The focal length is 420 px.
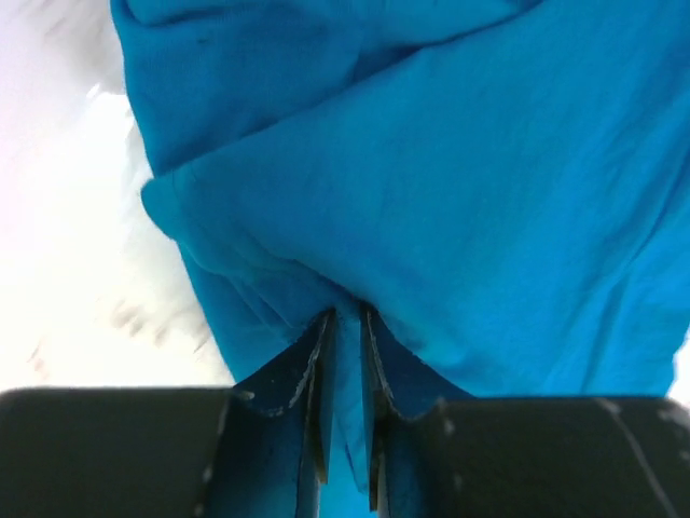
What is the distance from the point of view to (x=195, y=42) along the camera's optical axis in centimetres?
10.4

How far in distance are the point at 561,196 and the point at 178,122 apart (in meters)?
0.125

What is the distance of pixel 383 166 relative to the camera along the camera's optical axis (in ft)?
0.410

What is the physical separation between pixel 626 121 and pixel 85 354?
19.8cm

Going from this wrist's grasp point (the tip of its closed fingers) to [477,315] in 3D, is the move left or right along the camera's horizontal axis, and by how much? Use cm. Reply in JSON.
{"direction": "right", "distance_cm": 4.7}

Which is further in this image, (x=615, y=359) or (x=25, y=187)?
(x=615, y=359)

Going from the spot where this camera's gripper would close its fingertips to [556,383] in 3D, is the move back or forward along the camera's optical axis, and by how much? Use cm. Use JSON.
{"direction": "forward", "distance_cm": 3.2}

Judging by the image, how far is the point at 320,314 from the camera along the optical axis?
0.133 m

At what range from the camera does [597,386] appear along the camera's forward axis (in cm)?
19.0

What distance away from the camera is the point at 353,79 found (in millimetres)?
117

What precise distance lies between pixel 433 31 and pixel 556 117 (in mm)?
51

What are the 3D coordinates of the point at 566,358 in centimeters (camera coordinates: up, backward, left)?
(-4.2, -17.8, -9.1)

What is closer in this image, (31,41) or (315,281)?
(31,41)

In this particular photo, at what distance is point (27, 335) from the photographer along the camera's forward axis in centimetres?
12.7

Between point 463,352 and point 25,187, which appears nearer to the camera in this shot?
point 25,187

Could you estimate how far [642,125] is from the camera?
0.147m

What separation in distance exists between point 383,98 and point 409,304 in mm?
66

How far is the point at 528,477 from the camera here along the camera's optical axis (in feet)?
0.101

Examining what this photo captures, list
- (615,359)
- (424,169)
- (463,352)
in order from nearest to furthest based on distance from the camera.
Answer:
(424,169) < (463,352) < (615,359)

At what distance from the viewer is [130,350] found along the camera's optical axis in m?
0.139

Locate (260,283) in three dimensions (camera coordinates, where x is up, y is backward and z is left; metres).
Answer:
(-0.007, -0.132, 0.028)

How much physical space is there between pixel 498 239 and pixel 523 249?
12 millimetres

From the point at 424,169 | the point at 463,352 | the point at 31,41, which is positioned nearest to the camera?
the point at 31,41

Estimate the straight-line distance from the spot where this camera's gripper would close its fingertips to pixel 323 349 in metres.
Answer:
0.045

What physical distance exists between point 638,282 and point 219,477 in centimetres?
19.2

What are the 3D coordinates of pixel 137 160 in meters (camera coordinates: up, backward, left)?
(0.027, -0.114, 0.058)

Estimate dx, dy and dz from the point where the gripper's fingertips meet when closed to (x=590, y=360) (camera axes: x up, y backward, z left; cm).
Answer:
(-2.6, -3.6, -10.8)
